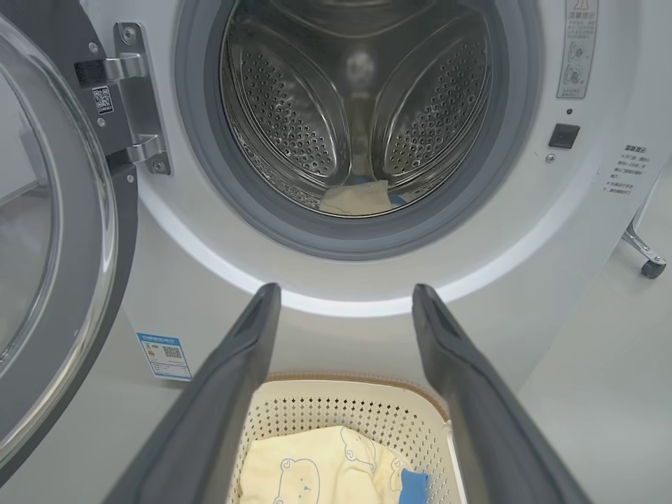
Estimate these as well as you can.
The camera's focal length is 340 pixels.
Does the spot at pixel (234, 38) appear deeper in the image than the steel drum at (354, 118)?
no
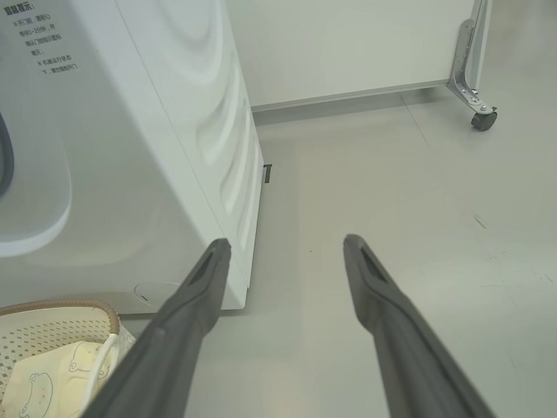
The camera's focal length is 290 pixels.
Does the spot at pixel (336, 306) appear deeper in the image than the small black castor at (483, 120)?
no
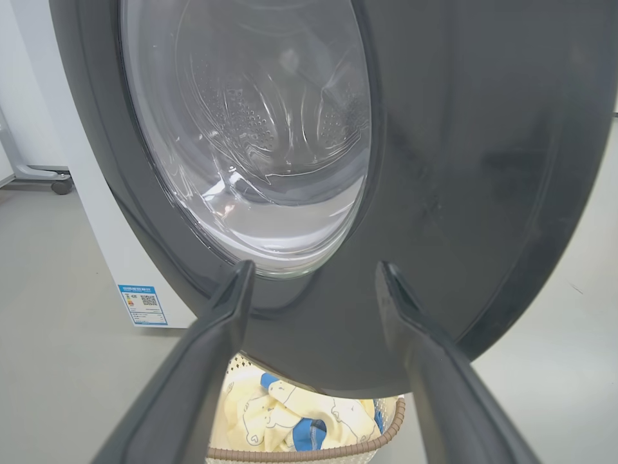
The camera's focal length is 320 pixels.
Does the clothes at (289, 419) appear deeper in the image than the spot at pixel (525, 377)?
no
